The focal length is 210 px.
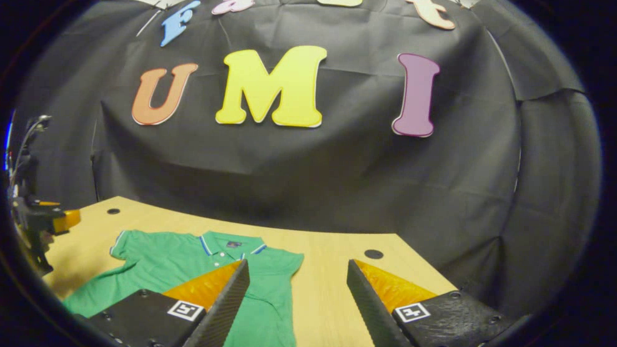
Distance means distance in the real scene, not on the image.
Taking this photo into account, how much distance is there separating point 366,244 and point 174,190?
689 millimetres

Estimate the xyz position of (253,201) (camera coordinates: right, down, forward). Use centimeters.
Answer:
(-17.5, 10.4, 62.0)

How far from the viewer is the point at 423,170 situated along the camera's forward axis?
553mm

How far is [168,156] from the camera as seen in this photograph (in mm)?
581

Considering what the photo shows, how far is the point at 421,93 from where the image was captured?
1.620 ft

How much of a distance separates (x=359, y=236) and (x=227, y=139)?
0.54 metres

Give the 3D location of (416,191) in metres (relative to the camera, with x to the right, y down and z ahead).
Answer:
(0.344, 0.063, 0.569)

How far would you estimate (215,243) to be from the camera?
42.3cm

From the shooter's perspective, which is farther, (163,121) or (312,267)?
(163,121)

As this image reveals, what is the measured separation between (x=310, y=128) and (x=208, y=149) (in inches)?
13.20

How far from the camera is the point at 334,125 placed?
0.55 metres

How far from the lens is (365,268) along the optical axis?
0.12 m

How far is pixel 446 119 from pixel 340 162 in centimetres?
39.2

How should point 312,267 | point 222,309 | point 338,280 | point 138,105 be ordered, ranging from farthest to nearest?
point 138,105, point 312,267, point 338,280, point 222,309

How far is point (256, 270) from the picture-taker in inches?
13.98

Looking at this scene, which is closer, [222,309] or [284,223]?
[222,309]

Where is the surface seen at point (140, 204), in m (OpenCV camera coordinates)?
(-0.652, 0.134, 0.564)

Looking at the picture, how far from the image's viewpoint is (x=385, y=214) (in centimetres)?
60.4

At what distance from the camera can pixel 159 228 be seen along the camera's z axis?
0.44 metres

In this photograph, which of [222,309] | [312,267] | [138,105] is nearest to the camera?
[222,309]

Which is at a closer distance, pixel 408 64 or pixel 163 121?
pixel 408 64

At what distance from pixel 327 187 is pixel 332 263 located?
258 mm

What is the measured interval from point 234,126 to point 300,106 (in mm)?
217
